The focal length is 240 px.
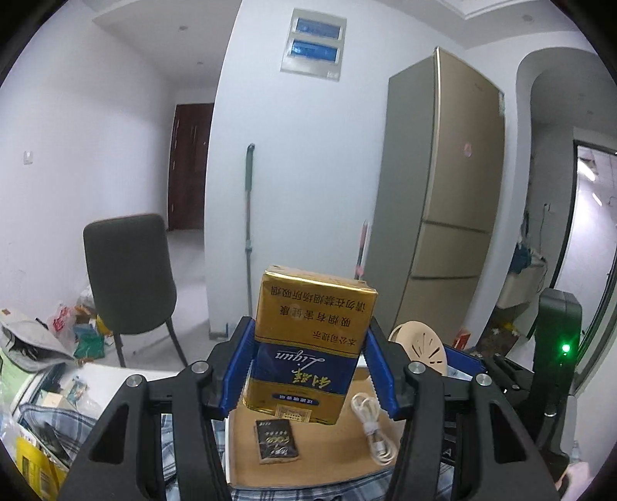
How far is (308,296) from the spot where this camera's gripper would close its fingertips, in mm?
32

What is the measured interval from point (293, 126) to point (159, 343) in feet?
5.133

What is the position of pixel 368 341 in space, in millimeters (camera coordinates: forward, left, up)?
(103, -28, -38)

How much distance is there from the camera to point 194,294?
1945mm

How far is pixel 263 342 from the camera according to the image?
108mm

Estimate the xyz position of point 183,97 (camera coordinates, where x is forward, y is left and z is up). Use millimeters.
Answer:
(2760, 2022, 2638)

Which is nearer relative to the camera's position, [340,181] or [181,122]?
[340,181]

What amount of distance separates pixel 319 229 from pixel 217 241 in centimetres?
56.6

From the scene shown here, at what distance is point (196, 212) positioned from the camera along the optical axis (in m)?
3.515

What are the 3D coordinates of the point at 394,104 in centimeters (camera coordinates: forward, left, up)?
(102.7, -47.1, 85.2)

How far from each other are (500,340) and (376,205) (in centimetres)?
182.9

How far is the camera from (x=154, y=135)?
7.959 feet

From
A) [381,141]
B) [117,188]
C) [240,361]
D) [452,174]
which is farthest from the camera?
[117,188]

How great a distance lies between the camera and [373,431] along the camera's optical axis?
26.3 centimetres

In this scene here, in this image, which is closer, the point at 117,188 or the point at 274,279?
the point at 274,279

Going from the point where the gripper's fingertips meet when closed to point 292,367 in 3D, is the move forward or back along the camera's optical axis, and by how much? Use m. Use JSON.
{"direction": "back", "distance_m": 0.021}

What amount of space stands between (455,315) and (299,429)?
1193mm

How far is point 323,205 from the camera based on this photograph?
1278 mm

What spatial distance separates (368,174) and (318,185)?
298mm

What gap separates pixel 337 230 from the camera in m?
1.344

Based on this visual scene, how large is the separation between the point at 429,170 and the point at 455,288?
0.610 meters

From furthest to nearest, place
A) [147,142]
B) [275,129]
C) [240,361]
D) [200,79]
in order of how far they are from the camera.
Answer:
[200,79] > [147,142] > [275,129] > [240,361]

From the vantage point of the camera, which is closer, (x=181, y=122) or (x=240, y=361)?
(x=240, y=361)

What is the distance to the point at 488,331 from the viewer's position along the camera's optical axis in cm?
173.4

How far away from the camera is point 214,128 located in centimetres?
100.6

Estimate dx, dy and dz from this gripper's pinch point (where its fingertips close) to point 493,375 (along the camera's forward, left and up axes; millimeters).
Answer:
(8, -159, -64)

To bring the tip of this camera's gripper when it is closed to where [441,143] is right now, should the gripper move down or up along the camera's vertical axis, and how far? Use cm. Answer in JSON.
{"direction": "up", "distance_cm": 50.3}
